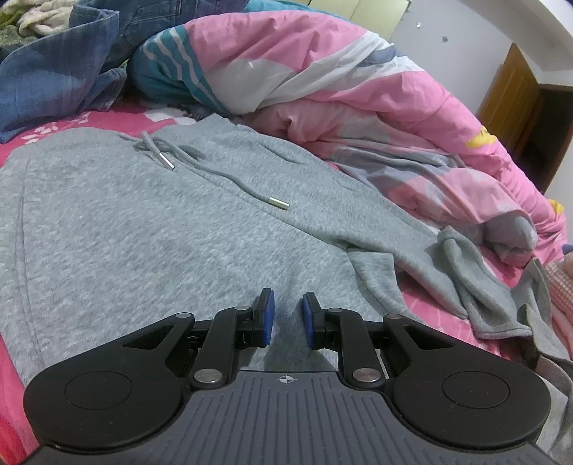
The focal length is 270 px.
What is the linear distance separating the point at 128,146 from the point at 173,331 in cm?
20.8

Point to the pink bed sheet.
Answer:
[47,129]

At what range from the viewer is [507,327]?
0.652 feet

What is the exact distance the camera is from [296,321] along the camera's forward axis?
14.0 cm

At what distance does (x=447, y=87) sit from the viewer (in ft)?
6.110

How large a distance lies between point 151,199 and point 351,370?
16.5cm

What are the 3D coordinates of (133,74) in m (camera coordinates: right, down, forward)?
(-0.248, -0.257, 0.320)

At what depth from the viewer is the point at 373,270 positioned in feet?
0.695

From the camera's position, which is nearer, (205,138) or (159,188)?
(159,188)

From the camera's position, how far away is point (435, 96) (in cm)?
40.9

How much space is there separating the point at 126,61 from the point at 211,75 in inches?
5.91

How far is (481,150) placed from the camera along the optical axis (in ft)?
1.528

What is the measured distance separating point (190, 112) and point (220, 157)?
0.211 m

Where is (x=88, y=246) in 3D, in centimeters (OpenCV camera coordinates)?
(-11.1, 0.7, 11.9)

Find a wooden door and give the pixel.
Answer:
(516,104)

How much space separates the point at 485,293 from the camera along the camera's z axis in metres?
0.245

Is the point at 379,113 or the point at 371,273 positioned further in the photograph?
the point at 379,113

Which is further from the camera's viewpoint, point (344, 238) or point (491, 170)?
point (491, 170)

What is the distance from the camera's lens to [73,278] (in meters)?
0.102
